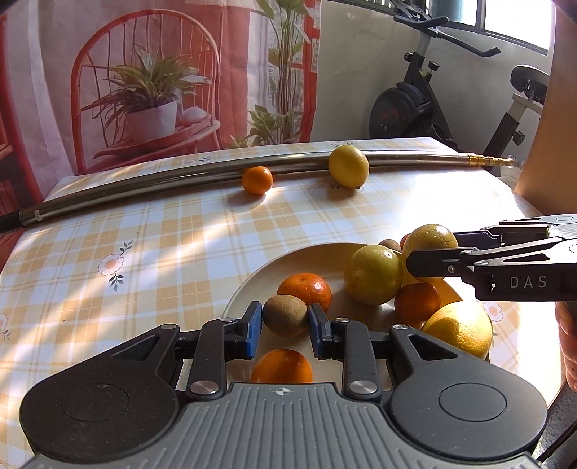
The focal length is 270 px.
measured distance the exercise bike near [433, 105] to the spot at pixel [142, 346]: 130.9 cm.
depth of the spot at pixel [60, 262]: 23.1 cm.
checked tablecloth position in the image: [144, 245]
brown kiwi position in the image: [285, 315]
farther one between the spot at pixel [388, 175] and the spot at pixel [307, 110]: The spot at pixel [307, 110].
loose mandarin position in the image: [257, 179]
